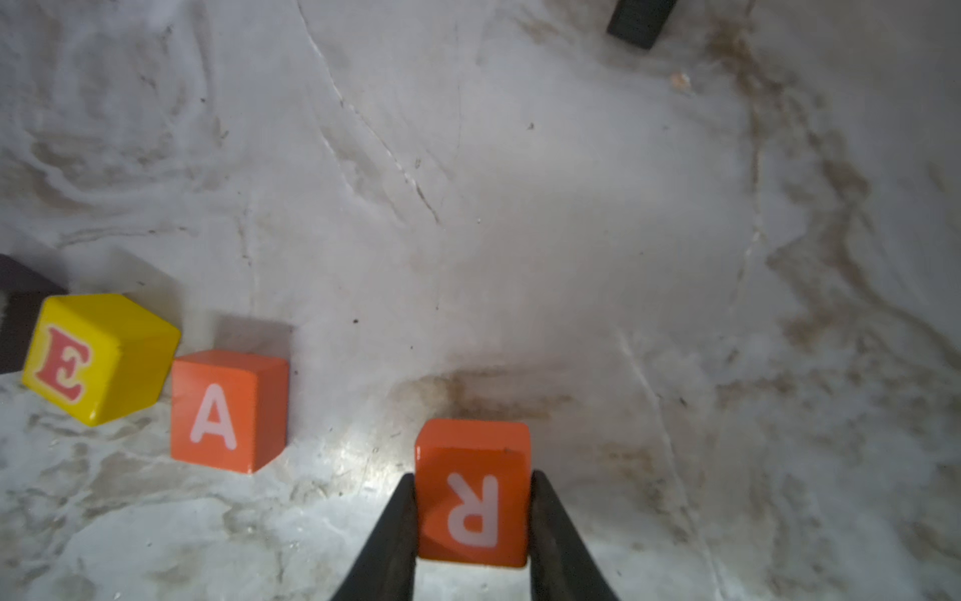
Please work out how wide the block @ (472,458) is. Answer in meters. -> 0.029 m
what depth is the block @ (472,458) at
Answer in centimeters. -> 8.3 cm
